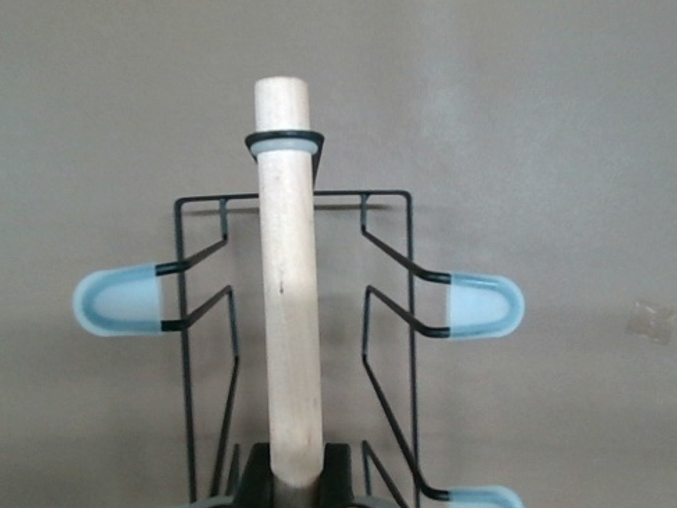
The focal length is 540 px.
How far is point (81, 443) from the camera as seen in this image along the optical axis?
1.093 feet

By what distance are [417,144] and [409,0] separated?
3.52 inches

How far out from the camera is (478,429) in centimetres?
34.4

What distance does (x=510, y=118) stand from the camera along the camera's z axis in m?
0.343

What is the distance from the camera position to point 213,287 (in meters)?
0.336

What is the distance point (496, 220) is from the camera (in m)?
0.343

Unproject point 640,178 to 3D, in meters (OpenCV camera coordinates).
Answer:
(0.194, -0.048, 0.347)

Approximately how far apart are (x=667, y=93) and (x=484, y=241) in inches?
5.99

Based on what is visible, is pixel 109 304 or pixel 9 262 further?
pixel 9 262

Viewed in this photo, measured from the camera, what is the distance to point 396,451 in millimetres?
340

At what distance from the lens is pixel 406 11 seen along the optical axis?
0.340 meters

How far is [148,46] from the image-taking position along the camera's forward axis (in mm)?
334

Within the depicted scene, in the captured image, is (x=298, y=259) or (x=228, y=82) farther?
(x=228, y=82)

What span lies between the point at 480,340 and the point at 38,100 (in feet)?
1.029

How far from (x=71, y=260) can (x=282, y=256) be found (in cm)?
24.6

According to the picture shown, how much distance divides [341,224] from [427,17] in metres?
0.141

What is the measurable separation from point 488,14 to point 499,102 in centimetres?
5.5

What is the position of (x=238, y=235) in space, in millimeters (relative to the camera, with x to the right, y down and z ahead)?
(-62, -11, 336)

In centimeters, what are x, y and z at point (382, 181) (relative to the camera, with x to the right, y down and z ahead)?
(2.8, -4.5, 34.0)

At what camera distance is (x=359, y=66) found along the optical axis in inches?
13.35
